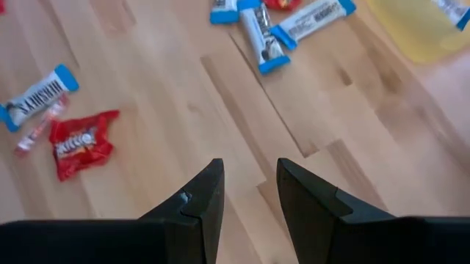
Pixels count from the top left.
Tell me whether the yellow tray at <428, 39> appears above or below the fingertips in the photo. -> In the photo, the yellow tray at <428, 39> is above the fingertips.
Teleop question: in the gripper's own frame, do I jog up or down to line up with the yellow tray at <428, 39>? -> It's up.
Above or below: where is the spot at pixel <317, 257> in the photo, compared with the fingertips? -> The spot at pixel <317, 257> appears below the fingertips in the photo.
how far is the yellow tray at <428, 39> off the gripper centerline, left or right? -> Probably 19.3 cm right.
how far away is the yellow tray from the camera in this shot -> The camera is 24.6 cm from the yellow tray.
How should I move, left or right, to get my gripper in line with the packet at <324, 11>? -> Right!
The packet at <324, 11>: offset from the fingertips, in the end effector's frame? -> The gripper should go 8.9 cm right, 8.6 cm up and 19.3 cm forward.
